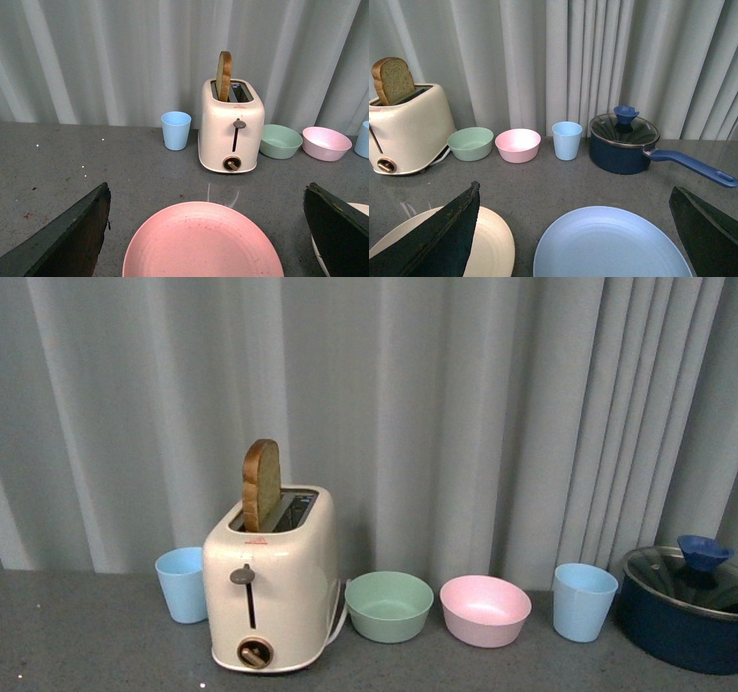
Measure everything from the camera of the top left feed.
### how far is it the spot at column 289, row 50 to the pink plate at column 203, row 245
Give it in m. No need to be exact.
~0.52 metres

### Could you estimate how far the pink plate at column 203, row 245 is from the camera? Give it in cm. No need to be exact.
About 39 centimetres from the camera.

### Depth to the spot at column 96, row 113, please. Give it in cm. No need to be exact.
It's roughly 75 centimetres from the lens.

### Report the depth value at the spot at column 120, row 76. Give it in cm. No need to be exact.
Depth: 67 centimetres.

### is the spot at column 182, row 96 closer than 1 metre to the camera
yes

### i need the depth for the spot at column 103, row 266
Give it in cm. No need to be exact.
Somewhere near 36 centimetres.

